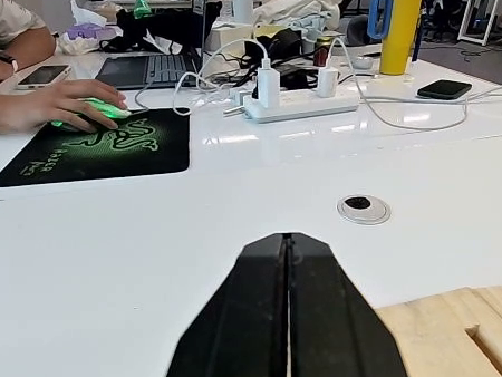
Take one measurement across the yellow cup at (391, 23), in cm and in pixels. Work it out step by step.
Physical size: about 11.7 cm
Edge pixels: (369, 19), (415, 29)
Apparent size = sqrt((415 - 369)^2 + (29 - 19)^2) = 47 px
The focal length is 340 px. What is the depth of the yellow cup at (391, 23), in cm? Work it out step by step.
Distance from the camera = focal length * physical size / apparent size = 340 * 11.7 / 47 = 84.6 cm
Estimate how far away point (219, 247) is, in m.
0.328
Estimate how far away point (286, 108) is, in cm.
62.0
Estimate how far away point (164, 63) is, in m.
0.947
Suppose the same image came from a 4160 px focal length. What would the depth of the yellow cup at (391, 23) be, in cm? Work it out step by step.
Distance from the camera = focal length * physical size / apparent size = 4160 * 11.7 / 47 = 1035.6 cm
